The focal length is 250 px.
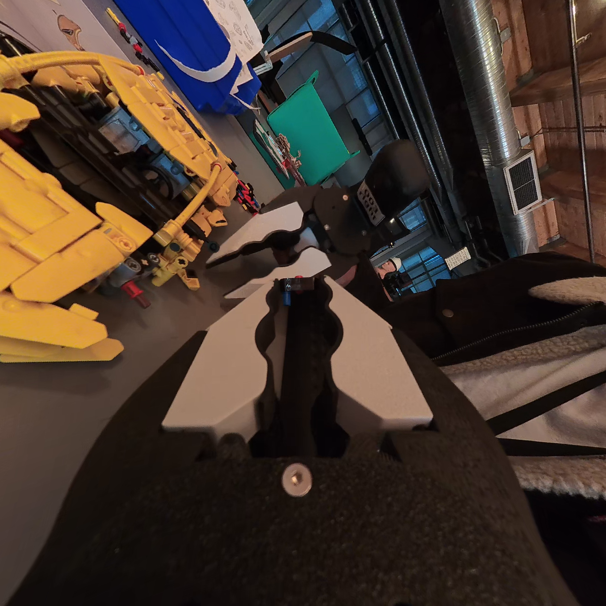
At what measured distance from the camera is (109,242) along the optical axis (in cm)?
10.6

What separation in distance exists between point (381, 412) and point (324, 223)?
205mm

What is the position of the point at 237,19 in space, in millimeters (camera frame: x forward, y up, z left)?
(465, 518, 119)

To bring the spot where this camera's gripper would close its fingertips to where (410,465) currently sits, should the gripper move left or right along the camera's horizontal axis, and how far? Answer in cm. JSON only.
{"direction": "right", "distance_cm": 2.3}

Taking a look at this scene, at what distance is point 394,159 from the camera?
0.594ft

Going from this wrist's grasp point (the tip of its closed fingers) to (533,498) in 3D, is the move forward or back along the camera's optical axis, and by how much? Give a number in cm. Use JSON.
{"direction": "forward", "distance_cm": 6.8}

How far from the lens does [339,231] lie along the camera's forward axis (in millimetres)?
248

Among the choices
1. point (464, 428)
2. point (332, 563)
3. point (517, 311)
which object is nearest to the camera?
point (332, 563)

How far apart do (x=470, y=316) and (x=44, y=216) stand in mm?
429

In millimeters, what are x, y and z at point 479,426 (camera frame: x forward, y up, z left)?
(63, -31, -44)

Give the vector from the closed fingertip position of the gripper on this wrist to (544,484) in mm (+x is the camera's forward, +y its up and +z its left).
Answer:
(65, -169, -206)

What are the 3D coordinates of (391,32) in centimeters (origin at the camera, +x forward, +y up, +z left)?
(424.8, 452.7, -147.4)

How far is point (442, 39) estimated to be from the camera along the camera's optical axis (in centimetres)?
376.0

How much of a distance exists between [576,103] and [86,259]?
3622 millimetres

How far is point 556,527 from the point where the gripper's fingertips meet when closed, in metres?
0.294

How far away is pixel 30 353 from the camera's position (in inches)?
3.56

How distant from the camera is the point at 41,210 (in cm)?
9.1

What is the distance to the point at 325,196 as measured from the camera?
248 millimetres

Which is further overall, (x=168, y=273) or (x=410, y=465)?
(x=168, y=273)

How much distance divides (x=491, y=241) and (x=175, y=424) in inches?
248.48

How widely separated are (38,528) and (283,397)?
0.155 meters

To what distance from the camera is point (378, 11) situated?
4.468 metres

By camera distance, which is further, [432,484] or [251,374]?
[251,374]

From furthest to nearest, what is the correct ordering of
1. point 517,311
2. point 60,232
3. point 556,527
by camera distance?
point 517,311 > point 556,527 > point 60,232

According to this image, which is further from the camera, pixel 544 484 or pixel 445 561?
pixel 544 484

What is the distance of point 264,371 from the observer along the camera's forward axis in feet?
0.254

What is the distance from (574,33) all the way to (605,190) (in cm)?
178.2
